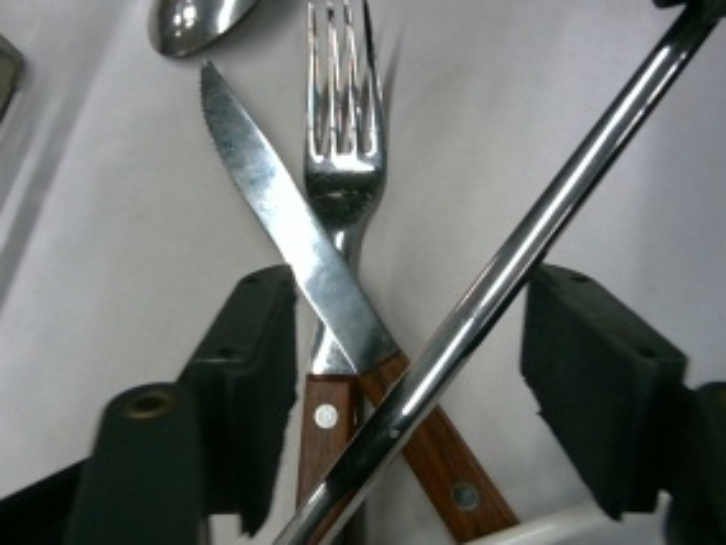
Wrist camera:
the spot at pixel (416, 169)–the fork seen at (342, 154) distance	22mm
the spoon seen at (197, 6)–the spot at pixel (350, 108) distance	65mm
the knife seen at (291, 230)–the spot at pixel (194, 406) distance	90mm
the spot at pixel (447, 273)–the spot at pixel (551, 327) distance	65mm
